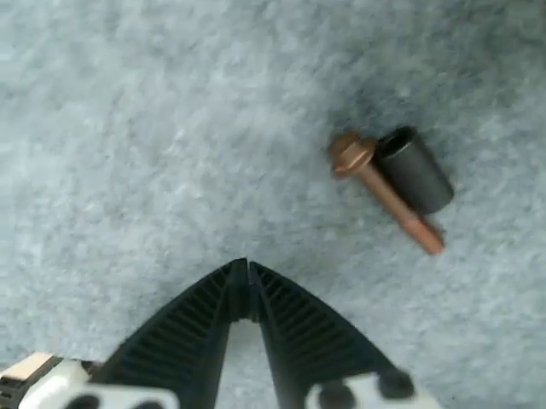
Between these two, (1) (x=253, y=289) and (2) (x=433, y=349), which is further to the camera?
(2) (x=433, y=349)

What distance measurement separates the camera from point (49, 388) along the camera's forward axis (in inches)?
8.97

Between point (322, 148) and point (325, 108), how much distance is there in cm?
1.6

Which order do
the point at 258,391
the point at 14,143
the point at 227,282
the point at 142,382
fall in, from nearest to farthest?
the point at 142,382, the point at 227,282, the point at 14,143, the point at 258,391

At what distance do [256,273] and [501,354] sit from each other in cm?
17.1

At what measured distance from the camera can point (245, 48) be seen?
0.140 m

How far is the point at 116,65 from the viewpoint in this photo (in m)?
0.138

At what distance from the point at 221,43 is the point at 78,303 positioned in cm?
14.9

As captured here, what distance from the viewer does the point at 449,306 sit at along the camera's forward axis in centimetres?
19.5

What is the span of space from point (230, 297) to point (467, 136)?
0.114 meters

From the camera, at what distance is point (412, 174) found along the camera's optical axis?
14.9cm

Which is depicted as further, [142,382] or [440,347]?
[440,347]

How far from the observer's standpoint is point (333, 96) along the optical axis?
0.151 meters

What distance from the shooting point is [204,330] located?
96 millimetres

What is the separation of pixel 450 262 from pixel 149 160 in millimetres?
142

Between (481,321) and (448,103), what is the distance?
117 mm

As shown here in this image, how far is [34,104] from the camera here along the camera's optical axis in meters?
0.152

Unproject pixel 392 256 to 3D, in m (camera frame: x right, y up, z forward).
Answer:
(0.059, -0.027, 0.181)

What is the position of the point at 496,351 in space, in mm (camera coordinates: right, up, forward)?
(126, -83, 212)

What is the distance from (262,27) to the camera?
0.449ft

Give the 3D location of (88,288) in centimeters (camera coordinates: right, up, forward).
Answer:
(-8.9, -4.5, 19.6)

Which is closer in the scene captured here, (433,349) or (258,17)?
(258,17)

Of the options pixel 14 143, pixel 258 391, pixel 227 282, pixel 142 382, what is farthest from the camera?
pixel 258 391
